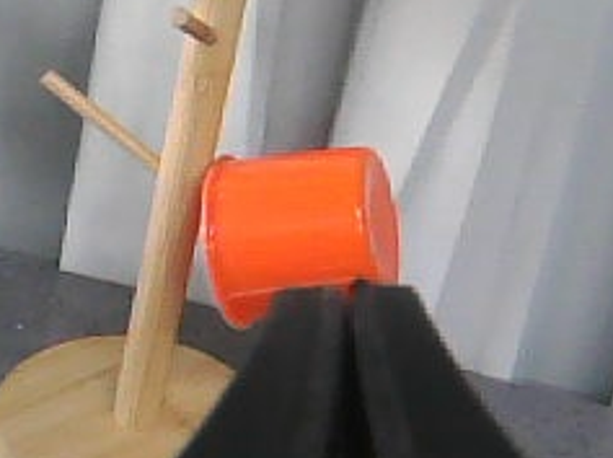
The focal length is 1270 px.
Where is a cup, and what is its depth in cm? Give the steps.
Position in the image: (288, 218)
Edges: (207, 248), (394, 208)
Size in pixels = sqrt((394 - 207)^2 + (248 - 208)^2) = 191 px
Actual size: about 8.2 cm
Depth = focal length * actual size / size in pixels = 1270 * 8.2 / 191 = 54.5 cm
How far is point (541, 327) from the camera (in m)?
0.701
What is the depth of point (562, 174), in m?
0.661
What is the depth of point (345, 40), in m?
0.684
